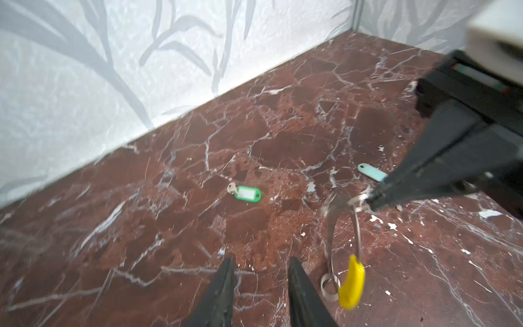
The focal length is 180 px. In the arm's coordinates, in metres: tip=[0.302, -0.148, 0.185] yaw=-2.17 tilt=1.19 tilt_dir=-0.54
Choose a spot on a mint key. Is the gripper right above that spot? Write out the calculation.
Mint key: at (372, 172)
Where the gripper would land: (279, 306)
Gap right in the image ≈ 0.173 m
Gap up in the image ≈ 0.171 m
Image right, in the arm's axes = (cos(yaw), sin(yaw)) = (cos(-2.17), sin(-2.17)) = (-0.564, -0.826)
Image up, in the arm's axes = (-sin(yaw), cos(yaw)) = (0.826, -0.564)
Move = gap right · image right + gap up · image up = 0.173 · (-0.564, -0.826) + 0.171 · (0.826, -0.564) = (0.044, -0.239) m
Goal = tip + move = (0.302, -0.148) + (0.044, -0.239) = (0.346, -0.387) m
Length of the move = √(0.044² + (-0.239)²) = 0.243 m
Lined up (within 0.02 m)? 0.243 ≥ 0.02, so no
